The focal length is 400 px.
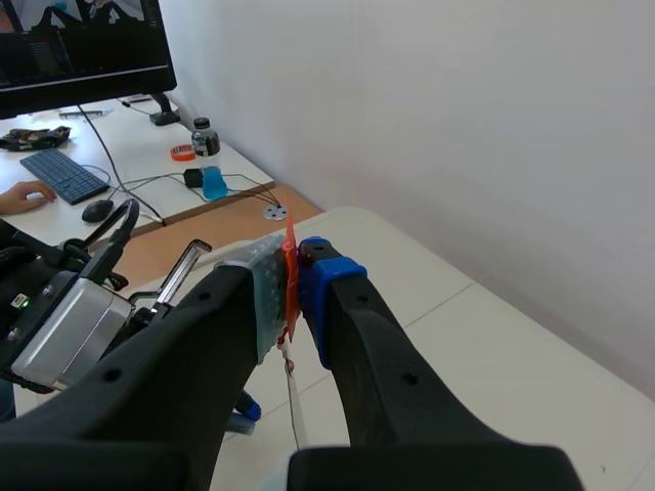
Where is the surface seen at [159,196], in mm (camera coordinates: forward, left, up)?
(1141, 499, 133)

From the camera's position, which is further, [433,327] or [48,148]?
[48,148]

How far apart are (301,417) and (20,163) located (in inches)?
55.51

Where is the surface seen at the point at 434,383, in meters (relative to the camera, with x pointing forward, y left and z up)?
(0.065, -0.016, -0.023)

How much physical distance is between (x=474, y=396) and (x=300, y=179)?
82.6 cm

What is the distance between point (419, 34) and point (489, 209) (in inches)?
12.17

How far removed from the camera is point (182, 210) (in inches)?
42.76

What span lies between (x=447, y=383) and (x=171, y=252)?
2.449 feet

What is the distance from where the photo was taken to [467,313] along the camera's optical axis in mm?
517

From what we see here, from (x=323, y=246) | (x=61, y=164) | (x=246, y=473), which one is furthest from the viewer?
(x=61, y=164)

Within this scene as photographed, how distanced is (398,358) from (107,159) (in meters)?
1.510

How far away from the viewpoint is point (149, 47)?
50.60 inches

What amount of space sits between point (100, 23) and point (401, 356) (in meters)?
1.484

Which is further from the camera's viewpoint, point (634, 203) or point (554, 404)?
point (634, 203)

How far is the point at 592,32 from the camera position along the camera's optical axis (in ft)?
1.510

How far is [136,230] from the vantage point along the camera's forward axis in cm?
102.6

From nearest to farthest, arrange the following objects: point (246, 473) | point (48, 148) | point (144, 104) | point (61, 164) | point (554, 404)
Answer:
point (246, 473)
point (554, 404)
point (61, 164)
point (48, 148)
point (144, 104)

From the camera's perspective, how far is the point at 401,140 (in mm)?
769

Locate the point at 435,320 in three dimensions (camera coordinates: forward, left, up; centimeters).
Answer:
(50.8, -12.9, -9.8)

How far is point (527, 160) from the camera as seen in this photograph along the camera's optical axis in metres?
0.582

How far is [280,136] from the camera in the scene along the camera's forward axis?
1129 mm

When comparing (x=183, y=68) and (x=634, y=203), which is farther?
(x=183, y=68)

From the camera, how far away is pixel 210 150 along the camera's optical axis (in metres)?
1.051
